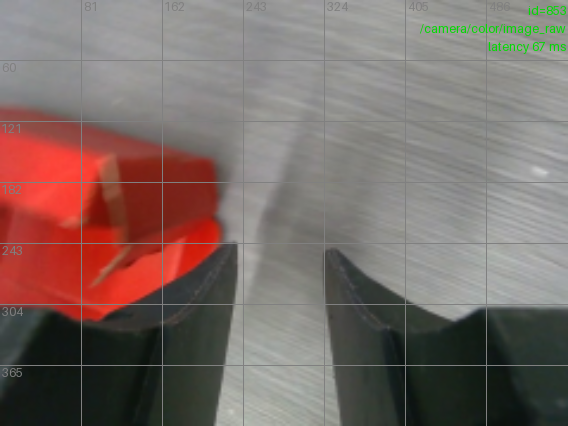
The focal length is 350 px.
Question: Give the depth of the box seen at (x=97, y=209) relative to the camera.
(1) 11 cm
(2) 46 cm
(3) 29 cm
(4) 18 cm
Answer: 1

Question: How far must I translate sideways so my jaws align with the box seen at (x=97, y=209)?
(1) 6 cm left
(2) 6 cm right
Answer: 1

